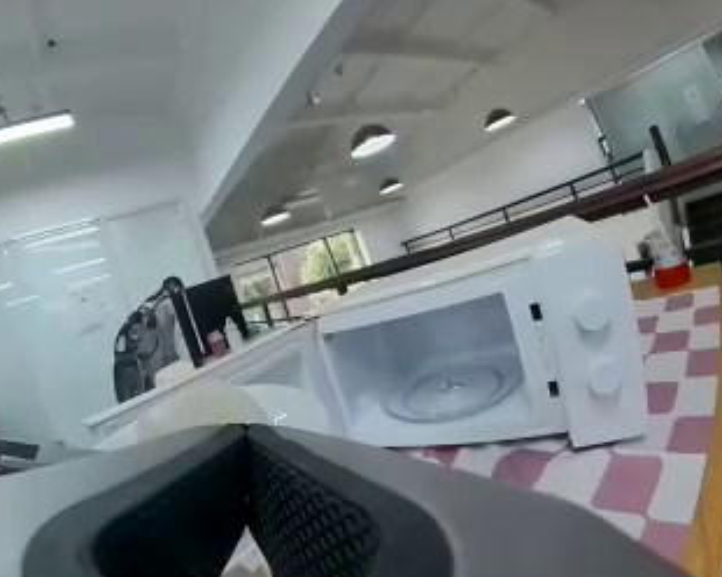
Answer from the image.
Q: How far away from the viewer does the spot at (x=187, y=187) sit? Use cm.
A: 353 centimetres
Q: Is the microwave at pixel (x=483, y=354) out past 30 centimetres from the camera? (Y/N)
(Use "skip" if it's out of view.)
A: Y
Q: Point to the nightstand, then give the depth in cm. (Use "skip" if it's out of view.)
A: skip
